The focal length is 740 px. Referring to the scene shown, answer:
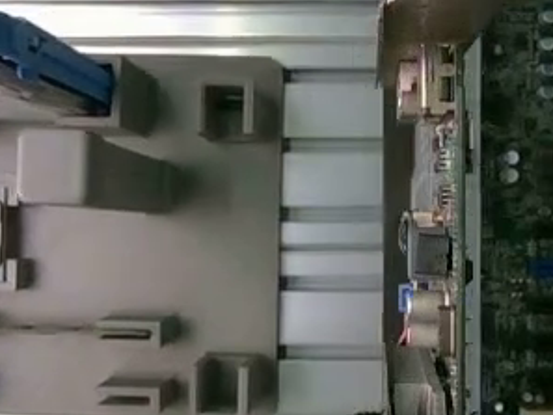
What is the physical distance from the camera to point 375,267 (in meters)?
0.415

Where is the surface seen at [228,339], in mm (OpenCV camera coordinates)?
(-26, 75, 422)

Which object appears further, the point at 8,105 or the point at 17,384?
the point at 17,384

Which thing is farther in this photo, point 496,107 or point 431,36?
point 496,107

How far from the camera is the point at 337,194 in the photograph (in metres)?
0.419

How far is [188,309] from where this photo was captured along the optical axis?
0.425m

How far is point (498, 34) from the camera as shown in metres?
0.390

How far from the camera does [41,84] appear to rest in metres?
0.332

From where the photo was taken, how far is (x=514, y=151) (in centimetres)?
38.6

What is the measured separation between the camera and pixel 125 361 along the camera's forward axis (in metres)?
0.428

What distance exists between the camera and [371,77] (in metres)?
0.417

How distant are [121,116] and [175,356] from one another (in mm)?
137

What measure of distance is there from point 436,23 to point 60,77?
0.250m

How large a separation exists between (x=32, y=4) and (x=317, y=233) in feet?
0.699

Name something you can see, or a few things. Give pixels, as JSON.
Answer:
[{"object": "gpu", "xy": [425, 170]}]

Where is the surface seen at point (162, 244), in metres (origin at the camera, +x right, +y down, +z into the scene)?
(-0.063, 0.021, 0.428)

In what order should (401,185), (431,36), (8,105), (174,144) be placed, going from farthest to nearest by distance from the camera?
1. (174,144)
2. (401,185)
3. (8,105)
4. (431,36)

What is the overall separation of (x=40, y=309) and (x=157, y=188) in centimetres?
10.5
